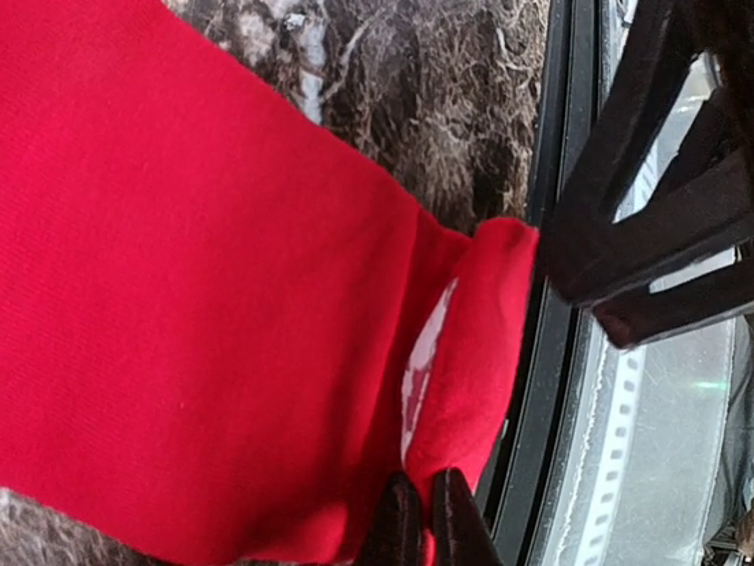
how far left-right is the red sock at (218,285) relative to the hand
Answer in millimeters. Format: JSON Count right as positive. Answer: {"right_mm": -33}
